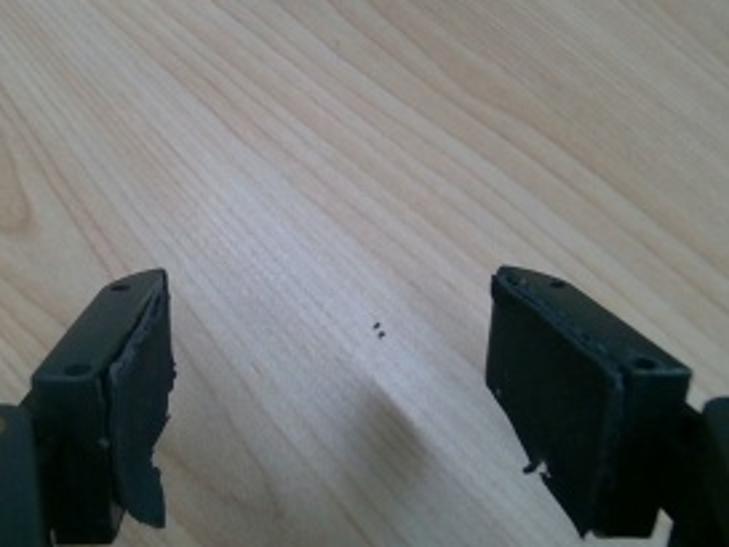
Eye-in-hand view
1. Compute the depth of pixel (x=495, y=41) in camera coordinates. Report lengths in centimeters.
19.2 centimeters.
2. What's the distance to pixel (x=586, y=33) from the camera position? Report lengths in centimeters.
20.7 centimeters.
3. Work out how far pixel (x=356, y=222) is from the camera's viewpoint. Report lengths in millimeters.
144 millimeters.
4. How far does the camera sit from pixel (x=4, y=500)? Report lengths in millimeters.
49 millimeters.
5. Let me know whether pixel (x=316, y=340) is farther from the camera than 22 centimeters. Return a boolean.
False
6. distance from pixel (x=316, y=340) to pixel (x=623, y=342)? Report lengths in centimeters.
6.6 centimeters.
